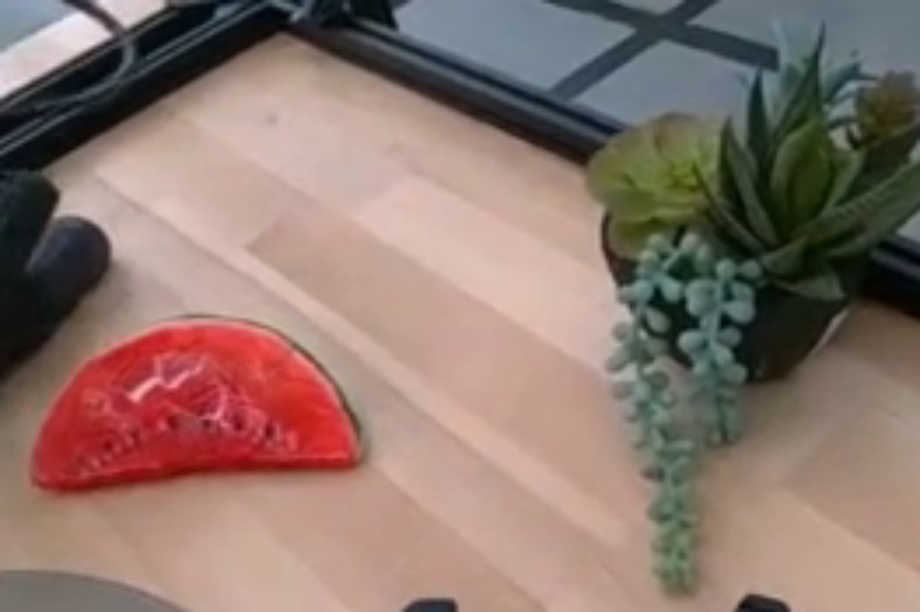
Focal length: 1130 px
(1) Ignore everything else; how wide is the watermelon slice at pixel (208, 396)?
A. 4.0 centimeters B. 11.7 centimeters C. 6.8 centimeters
Solution: C. 6.8 centimeters
